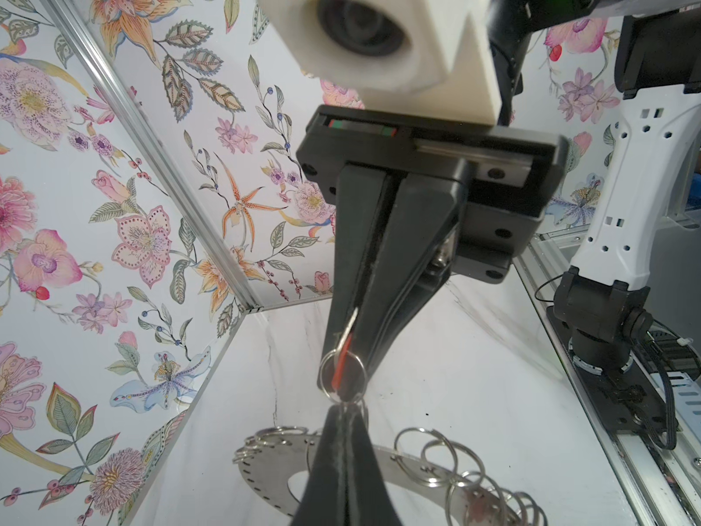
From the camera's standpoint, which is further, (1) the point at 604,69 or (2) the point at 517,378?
(1) the point at 604,69

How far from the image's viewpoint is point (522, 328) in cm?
52.1

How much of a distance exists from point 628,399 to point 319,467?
1.588ft

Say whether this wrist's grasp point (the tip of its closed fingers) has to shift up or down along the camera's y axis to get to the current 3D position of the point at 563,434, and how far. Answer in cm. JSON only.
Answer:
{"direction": "down", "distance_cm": 15.5}

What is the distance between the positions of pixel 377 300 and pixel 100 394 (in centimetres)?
68.1

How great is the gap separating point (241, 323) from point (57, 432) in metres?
0.410

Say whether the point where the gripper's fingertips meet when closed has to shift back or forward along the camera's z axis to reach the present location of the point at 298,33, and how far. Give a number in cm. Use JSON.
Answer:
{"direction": "back", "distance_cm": 4.1}

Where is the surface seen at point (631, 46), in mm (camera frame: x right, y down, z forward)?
(289, -208, 304)

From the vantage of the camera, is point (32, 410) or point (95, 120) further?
point (95, 120)

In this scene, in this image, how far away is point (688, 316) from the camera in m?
0.442

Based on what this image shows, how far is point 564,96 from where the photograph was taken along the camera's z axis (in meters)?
0.538

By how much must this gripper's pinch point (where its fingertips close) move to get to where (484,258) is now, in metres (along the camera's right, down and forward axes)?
(0.064, -0.051, 0.040)

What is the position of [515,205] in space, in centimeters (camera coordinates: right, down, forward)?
(6.3, -2.0, 11.3)

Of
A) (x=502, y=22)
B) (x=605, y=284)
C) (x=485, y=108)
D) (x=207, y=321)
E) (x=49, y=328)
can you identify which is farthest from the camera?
(x=207, y=321)

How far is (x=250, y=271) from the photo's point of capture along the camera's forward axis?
880 millimetres

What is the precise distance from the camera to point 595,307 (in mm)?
360

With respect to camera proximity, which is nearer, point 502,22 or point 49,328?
point 502,22

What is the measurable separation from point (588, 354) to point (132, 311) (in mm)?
815

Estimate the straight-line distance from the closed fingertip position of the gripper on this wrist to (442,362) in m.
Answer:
0.472

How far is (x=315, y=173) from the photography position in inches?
5.21

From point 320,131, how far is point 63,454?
0.675 metres

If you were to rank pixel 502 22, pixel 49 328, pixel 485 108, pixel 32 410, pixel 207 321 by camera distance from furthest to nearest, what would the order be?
pixel 207 321
pixel 49 328
pixel 32 410
pixel 502 22
pixel 485 108

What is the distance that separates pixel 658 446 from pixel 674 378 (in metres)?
0.096

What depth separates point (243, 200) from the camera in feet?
2.462

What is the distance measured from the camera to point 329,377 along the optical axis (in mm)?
106

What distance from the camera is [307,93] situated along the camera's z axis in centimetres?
59.2

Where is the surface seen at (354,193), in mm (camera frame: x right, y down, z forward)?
(1, -25, 111)
